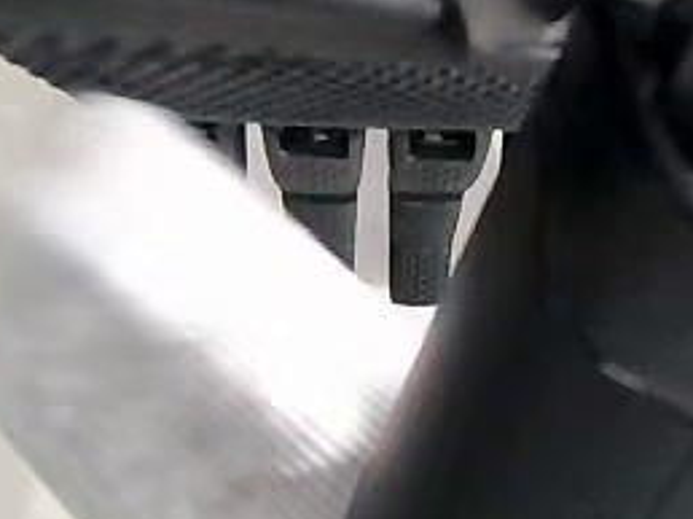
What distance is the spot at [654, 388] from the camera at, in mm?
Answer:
About 56 mm
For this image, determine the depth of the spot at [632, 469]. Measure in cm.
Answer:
About 5.8 cm
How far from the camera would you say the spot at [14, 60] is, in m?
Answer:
About 0.069 m
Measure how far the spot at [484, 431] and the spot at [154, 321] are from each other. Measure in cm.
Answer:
About 4.4 cm
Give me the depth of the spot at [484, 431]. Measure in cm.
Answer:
About 6.2 cm
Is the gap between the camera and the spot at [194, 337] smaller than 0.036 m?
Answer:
No
